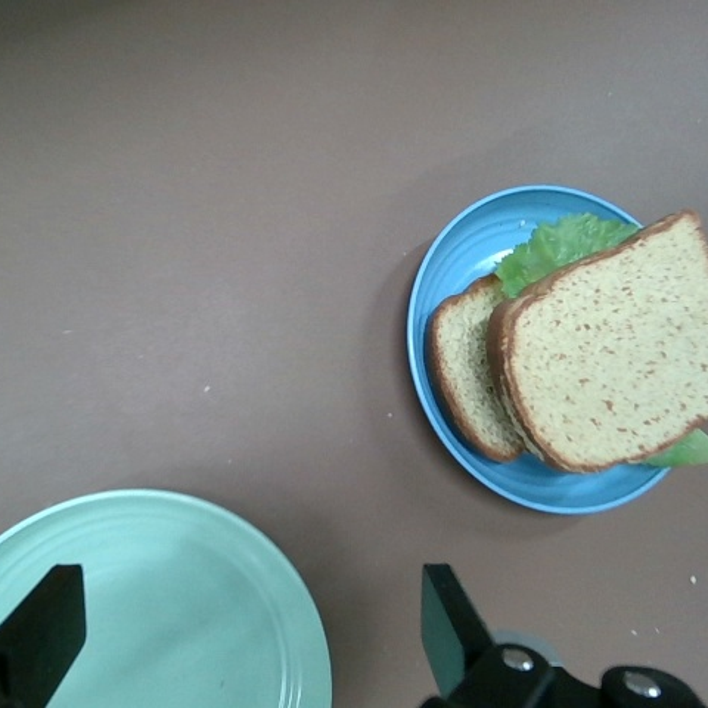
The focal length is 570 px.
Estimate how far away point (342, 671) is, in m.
0.311
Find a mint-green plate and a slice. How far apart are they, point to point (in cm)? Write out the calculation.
Mint-green plate: pixel (202, 618), depth ≈ 29.3 cm
Slice: pixel (618, 353), depth ≈ 30.4 cm
Difference in the image plane ≈ 26.0 cm
Depth difference = 30.4 − 29.3 = 1.1 cm
Straight-line distance = √(difference in the image plane² + depth difference²) = √(26.0² + 1.1²) = 26.0 cm
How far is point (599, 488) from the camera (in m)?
0.342
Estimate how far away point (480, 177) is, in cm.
37.5
